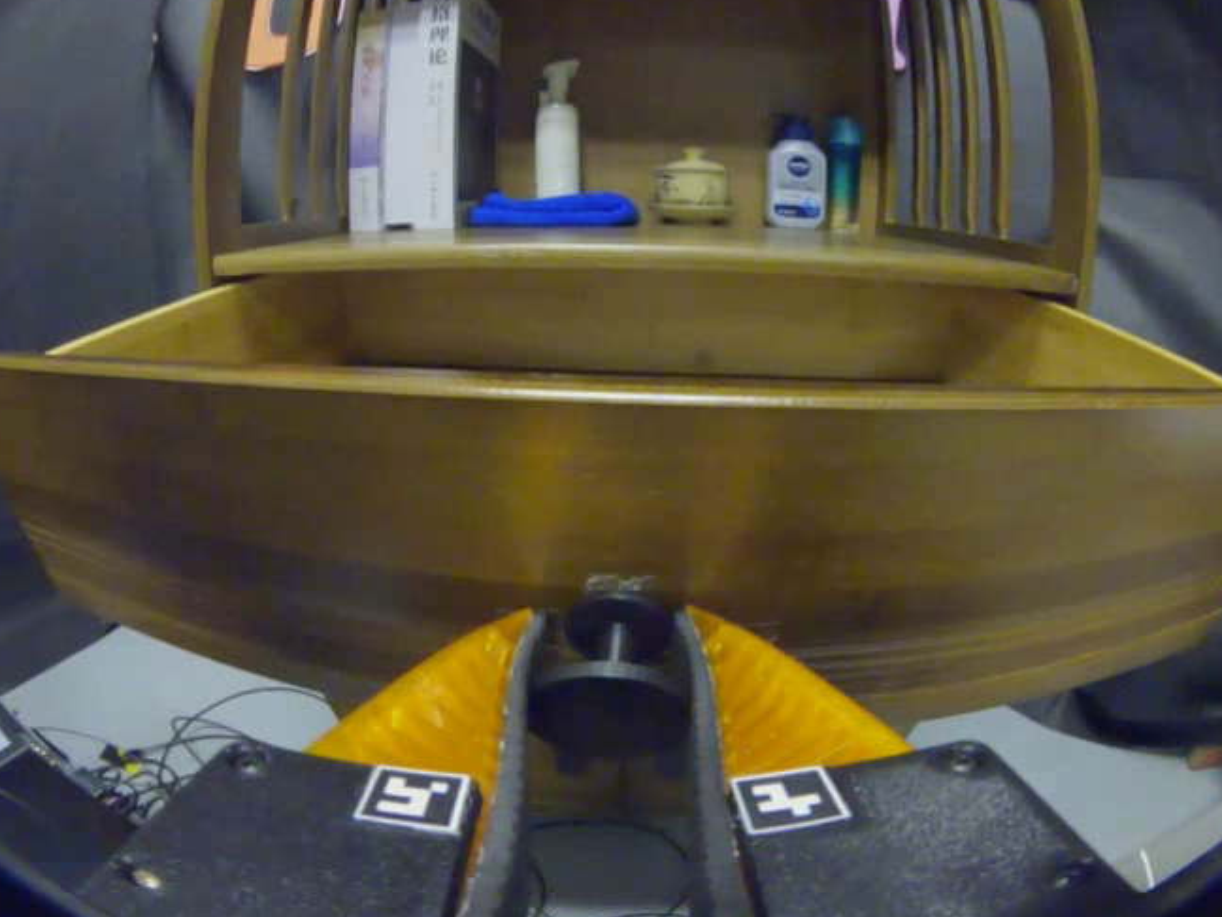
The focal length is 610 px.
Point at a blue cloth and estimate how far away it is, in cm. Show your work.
Pixel: (555, 212)
Endpoints: (470, 209), (638, 209)
Apparent size = 638 − 470 = 168 px
True size ≈ 13.9 cm
Depth = focal length × true size / apparent size = 610 × 13.9 / 168 = 50.5 cm
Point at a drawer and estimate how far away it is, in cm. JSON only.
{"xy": [642, 499], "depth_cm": 13.3}
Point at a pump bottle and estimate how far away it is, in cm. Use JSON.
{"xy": [557, 131], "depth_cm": 54.8}
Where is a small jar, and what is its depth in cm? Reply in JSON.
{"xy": [691, 183], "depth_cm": 53.4}
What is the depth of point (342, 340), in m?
0.400
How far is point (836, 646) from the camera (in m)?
0.146
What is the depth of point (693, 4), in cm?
53.3
